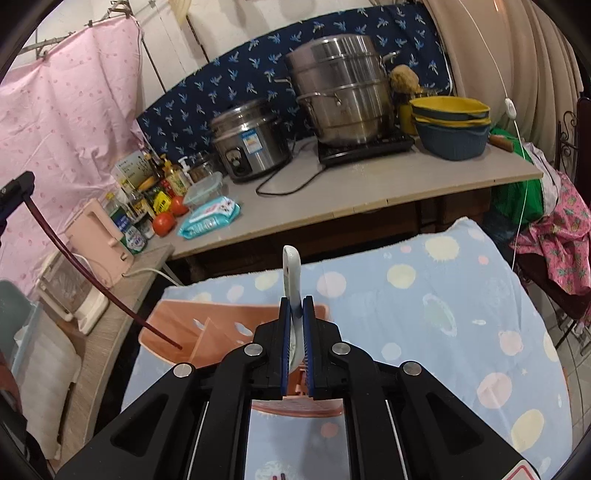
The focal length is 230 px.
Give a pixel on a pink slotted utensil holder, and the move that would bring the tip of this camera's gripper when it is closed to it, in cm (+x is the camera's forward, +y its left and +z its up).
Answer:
(177,325), offset (9.6, 13.7, -5.1)

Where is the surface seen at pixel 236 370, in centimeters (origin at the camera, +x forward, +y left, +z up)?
(6.6, 2.0, -4.0)

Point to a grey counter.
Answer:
(369,185)

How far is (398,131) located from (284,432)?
0.744 meters

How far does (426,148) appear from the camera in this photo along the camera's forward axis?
545mm

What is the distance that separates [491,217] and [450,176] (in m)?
0.384

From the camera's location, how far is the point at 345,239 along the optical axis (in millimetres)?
626

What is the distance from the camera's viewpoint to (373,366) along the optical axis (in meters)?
0.065

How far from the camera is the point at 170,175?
84.8cm

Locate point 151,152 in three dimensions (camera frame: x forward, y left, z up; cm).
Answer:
(96.4, 77.9, 51.1)

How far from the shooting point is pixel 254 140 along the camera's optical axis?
66.2 centimetres

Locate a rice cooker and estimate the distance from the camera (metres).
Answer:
(251, 140), 0.660 metres

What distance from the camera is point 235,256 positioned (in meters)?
0.693

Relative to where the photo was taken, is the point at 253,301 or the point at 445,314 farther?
the point at 253,301

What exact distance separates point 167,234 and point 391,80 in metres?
0.908

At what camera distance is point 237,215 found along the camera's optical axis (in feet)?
1.949

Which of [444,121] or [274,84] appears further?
[274,84]

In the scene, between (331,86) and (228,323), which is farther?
(331,86)

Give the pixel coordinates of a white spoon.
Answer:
(292, 270)

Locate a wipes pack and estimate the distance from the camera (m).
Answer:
(209,216), 0.573 m

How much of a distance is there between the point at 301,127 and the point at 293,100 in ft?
0.447

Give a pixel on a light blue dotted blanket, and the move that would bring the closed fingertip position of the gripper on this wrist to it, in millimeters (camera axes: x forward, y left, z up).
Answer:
(425,295), offset (147, -176, -29)

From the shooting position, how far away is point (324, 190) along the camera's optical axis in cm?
53.7
